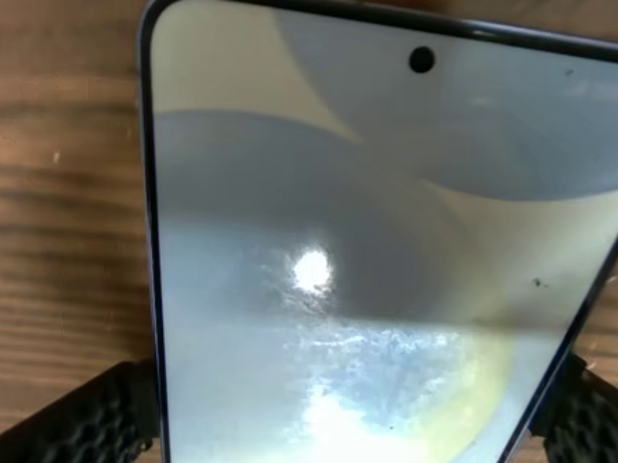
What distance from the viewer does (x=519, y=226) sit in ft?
0.241

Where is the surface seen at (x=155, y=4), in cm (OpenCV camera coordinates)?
(-2.2, -3.3, 6.6)

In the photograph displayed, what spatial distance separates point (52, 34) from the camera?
2.78 inches

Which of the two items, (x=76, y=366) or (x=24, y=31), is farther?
(x=76, y=366)

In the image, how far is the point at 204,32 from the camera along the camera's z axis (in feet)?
0.209

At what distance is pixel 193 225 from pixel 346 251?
0.027 metres

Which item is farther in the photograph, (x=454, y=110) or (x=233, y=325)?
(x=233, y=325)

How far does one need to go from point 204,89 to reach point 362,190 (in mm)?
28

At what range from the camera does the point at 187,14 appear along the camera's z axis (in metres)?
0.063

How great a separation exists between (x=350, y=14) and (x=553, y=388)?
0.076m

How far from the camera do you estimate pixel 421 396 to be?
9.3 centimetres

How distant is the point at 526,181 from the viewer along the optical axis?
70 mm

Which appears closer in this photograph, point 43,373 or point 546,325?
point 546,325

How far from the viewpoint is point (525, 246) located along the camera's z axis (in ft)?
0.247

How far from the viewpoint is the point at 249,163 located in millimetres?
72

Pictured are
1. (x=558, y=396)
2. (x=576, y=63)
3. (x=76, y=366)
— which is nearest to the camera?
(x=576, y=63)

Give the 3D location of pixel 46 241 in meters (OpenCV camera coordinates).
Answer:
(-0.051, 0.002, 0.090)

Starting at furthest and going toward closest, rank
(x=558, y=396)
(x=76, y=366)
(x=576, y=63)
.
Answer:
1. (x=76, y=366)
2. (x=558, y=396)
3. (x=576, y=63)

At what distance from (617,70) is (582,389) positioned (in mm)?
52

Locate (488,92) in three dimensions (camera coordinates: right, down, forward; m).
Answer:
(0.026, -0.020, 0.064)

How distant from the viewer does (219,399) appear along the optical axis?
0.321ft

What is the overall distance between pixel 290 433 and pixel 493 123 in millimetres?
77

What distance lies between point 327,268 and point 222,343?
28 mm
